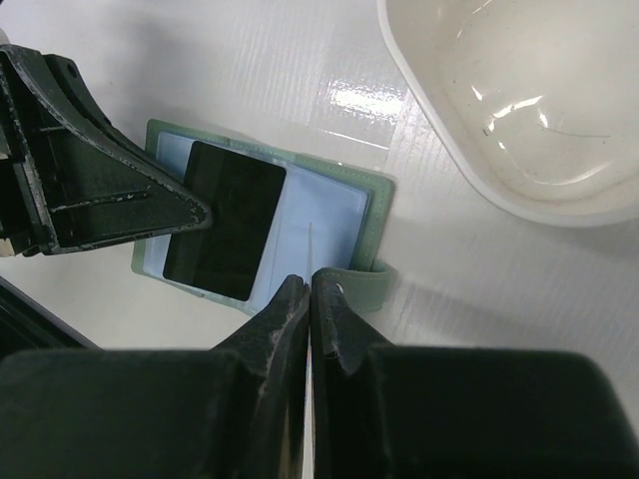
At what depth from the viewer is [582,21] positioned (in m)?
0.154

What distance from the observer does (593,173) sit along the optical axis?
0.520ft

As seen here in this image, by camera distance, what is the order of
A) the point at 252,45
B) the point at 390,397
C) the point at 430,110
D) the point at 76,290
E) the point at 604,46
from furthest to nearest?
1. the point at 76,290
2. the point at 252,45
3. the point at 604,46
4. the point at 430,110
5. the point at 390,397

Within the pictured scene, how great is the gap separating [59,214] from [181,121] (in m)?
0.095

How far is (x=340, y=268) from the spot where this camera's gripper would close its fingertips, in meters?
0.062

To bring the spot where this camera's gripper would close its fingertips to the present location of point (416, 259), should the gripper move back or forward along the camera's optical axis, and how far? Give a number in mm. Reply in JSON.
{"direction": "forward", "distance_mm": 46}

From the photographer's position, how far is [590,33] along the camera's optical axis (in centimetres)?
15.3

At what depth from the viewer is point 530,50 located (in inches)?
6.42

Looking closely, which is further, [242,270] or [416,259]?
[242,270]

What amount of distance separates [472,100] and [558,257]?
79 millimetres

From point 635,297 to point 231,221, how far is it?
19.7 centimetres

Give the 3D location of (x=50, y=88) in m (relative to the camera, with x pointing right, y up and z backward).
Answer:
(-0.128, 0.071, -0.187)

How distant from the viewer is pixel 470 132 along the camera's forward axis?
177 millimetres

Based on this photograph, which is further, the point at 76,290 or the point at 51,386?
the point at 76,290

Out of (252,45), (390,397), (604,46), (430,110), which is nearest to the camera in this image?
(390,397)

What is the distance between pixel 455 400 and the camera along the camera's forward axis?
0.031 meters

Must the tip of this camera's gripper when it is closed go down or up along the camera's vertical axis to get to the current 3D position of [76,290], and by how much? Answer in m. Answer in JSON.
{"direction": "down", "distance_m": 0.027}

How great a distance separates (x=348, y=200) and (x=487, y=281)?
78 mm

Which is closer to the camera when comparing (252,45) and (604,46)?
(604,46)

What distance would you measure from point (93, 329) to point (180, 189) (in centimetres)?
18.5

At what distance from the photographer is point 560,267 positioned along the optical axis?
0.550 feet

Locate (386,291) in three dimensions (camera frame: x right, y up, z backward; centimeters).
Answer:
(3.6, -2.9, -20.4)

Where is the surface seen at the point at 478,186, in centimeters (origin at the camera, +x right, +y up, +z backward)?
(4.4, 1.4, -10.7)

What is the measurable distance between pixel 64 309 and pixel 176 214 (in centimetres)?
20.0

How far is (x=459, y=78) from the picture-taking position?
17.7 centimetres

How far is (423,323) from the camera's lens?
197 millimetres

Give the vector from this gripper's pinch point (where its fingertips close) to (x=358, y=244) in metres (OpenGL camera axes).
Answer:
(0.024, 0.014, -0.055)
